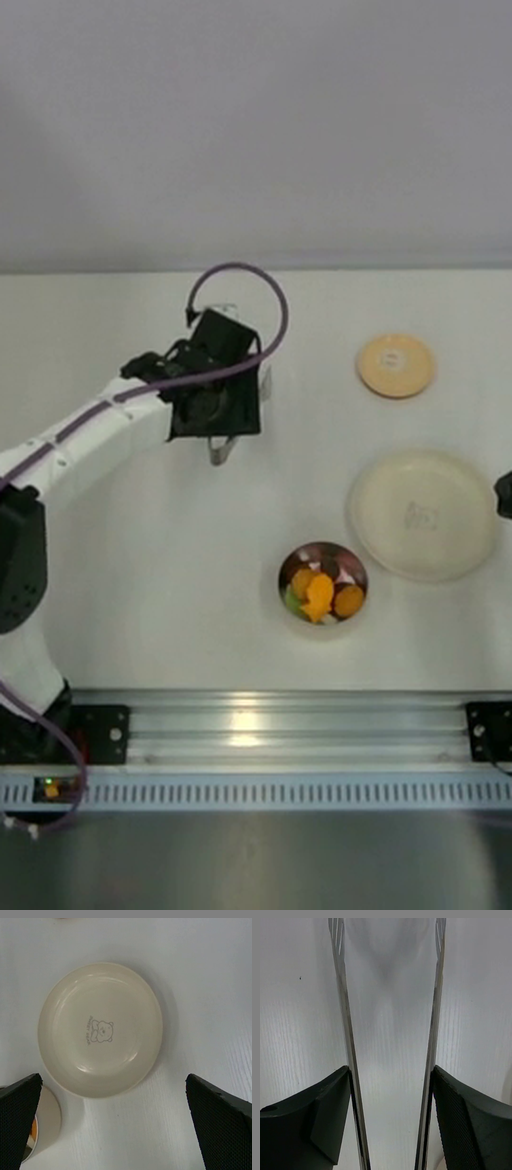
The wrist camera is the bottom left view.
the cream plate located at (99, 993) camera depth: 14.6 inches
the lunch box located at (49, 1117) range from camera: 14.0 inches
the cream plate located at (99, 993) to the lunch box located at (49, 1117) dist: 7.9 inches
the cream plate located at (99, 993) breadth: 7.7 inches
